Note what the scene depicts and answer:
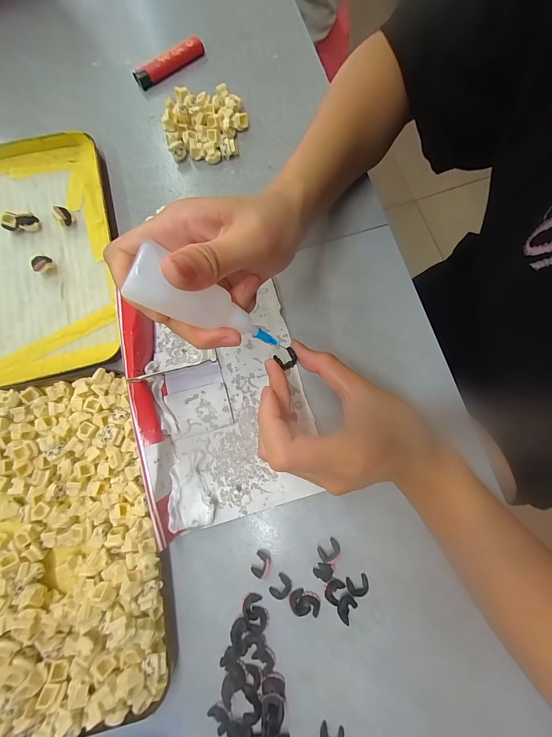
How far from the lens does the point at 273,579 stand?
0.21 m

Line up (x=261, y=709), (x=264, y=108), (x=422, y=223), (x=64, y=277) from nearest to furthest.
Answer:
(x=261, y=709) < (x=64, y=277) < (x=264, y=108) < (x=422, y=223)

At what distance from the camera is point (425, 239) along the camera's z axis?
113.6cm

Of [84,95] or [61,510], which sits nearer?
[61,510]

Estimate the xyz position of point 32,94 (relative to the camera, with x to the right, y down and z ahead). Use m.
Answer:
(-0.255, -0.287, 0.294)

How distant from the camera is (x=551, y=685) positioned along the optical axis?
162mm

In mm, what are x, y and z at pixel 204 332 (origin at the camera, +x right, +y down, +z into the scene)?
(-38, -19, 149)

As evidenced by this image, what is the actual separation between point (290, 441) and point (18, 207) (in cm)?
34.5

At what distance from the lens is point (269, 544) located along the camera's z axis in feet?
0.70

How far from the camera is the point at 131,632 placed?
0.595 ft

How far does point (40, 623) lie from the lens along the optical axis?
0.19 meters

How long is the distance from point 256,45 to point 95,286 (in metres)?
0.32

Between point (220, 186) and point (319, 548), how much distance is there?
334 mm

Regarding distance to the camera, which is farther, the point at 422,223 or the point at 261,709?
the point at 422,223

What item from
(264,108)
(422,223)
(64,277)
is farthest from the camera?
(422,223)

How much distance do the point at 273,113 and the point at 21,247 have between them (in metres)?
0.28

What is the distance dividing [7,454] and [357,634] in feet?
0.97

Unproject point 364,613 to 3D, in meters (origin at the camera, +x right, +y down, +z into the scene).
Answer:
(0.064, 0.178, 0.204)

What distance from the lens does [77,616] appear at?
0.18m

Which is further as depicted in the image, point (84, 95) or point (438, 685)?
point (84, 95)

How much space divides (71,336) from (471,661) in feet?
1.30

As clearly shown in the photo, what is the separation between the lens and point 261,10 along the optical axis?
307 millimetres

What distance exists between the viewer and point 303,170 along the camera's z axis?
0.618 ft
